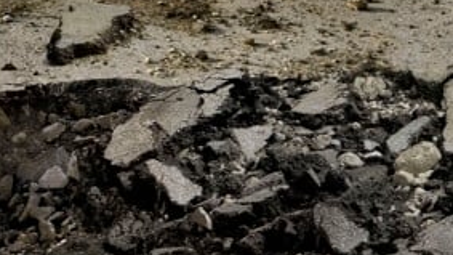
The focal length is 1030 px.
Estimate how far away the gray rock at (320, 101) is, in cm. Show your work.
Edge pixels: (290, 107), (349, 93)
True span: about 28.7 cm
Span in pixels = sqrt((349 - 290)^2 + (107 - 93)^2) = 61 px
Depth = focal length * true span / span in pixels = 1030 * 28.7 / 61 = 484.6 cm
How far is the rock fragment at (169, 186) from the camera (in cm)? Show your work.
Edge pixels: (146, 161), (195, 202)
True span: about 27.4 cm
Span in pixels = sqrt((195 - 146)^2 + (202 - 161)^2) = 64 px
Depth = focal length * true span / span in pixels = 1030 * 27.4 / 64 = 441.0 cm
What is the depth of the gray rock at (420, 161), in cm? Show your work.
Edge pixels: (394, 159), (441, 159)
True span: about 20.0 cm
Span in pixels = 441 - 394 = 47 px
Depth = focal length * true span / span in pixels = 1030 * 20.0 / 47 = 438.3 cm
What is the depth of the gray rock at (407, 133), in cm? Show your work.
Edge pixels: (387, 152), (434, 117)
True span: about 26.2 cm
Span in pixels = sqrt((434 - 387)^2 + (152 - 117)^2) = 59 px
Depth = focal length * true span / span in pixels = 1030 * 26.2 / 59 = 457.4 cm
